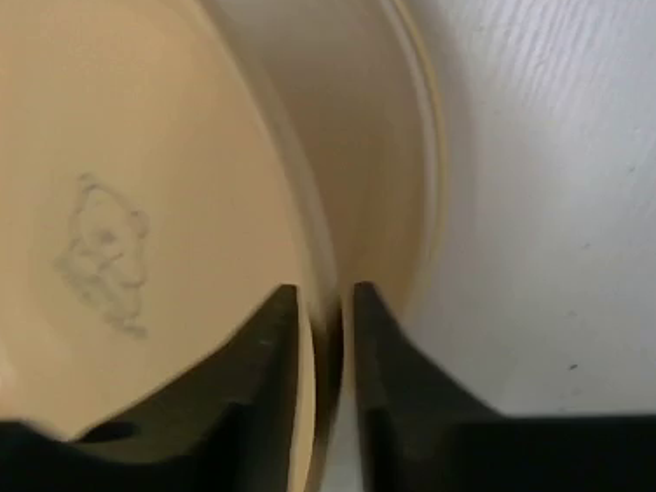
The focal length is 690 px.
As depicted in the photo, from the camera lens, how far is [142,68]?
7.16 inches

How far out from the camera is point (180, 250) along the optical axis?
0.194m

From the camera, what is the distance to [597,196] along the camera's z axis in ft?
0.680

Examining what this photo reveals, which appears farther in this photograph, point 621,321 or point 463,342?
point 463,342

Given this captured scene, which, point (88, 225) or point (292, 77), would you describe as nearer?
point (88, 225)

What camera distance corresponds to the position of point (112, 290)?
0.684 ft

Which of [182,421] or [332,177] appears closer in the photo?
[182,421]

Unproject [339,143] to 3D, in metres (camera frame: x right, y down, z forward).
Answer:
(0.004, -0.034, 0.230)

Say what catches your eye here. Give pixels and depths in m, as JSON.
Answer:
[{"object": "tan plate", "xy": [88, 171], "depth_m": 0.202}]

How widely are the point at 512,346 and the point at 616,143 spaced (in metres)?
0.074

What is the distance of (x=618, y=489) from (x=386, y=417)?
4.8cm

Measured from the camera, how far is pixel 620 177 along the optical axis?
20.3cm

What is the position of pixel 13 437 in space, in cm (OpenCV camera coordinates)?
(-1.5, 0.9, 3.5)

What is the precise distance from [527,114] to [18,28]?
15.3 centimetres

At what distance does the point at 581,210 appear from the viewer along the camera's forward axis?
0.210m

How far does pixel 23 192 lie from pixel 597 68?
0.179 metres

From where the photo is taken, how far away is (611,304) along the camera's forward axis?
0.697ft

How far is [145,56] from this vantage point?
0.591 ft
